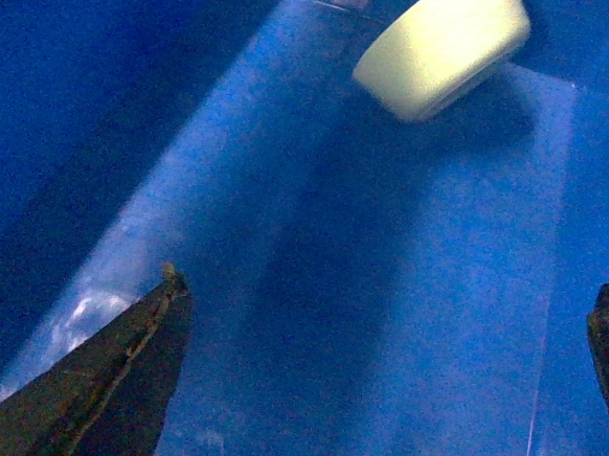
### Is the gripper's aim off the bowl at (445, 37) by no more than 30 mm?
No.

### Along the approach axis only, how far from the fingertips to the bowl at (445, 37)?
Around 8.0 in forward.

